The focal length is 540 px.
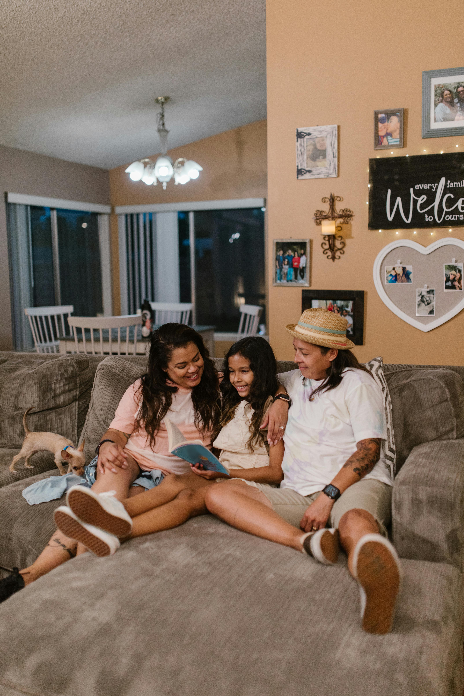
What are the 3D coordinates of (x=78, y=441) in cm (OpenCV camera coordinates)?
(-71, 43, 250)

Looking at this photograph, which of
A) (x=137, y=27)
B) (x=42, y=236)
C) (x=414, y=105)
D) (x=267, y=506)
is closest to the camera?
(x=267, y=506)

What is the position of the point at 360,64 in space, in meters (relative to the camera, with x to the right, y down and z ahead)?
(0.71, -1.56, 2.99)

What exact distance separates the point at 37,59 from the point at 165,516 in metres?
3.57

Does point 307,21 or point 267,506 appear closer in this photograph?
point 267,506

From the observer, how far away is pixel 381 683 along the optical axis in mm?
1014

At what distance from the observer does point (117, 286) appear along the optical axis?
22.1 ft

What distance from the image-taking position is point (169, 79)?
4504 millimetres

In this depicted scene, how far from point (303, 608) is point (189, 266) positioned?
18.1ft

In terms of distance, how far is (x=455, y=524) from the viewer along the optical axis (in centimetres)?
146

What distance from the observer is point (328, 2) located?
300 centimetres

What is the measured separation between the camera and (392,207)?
3010 mm

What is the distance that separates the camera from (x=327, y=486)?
165 cm

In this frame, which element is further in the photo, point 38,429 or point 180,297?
point 180,297

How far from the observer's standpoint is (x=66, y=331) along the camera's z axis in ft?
20.0

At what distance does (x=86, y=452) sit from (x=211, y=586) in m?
1.19

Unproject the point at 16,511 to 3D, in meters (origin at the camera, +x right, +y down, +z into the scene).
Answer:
(-0.76, 0.58, 1.91)

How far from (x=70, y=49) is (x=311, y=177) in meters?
2.03

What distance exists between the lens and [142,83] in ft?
14.7

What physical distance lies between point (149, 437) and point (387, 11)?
257cm

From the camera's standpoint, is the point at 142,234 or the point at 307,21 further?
the point at 142,234

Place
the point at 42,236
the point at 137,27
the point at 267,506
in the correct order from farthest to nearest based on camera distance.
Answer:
1. the point at 42,236
2. the point at 137,27
3. the point at 267,506

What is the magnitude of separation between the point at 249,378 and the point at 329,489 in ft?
1.63
